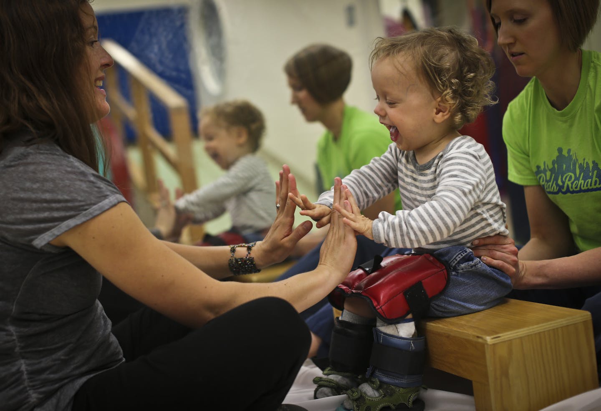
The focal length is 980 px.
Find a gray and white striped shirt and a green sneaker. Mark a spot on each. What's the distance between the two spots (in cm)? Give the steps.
Gray and white striped shirt: pixel (430, 197), depth ≈ 160.1 cm
Green sneaker: pixel (335, 383), depth ≈ 163.1 cm
Difference in the image plane ≈ 34.5 cm
Depth difference = 163.1 − 160.1 = 3.0 cm
Distance = √(difference in the image plane² + depth difference²) = √(34.5² + 3.0²) = 34.6 cm
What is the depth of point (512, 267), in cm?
159.2
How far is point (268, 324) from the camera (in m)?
1.43
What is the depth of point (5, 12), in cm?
141.0
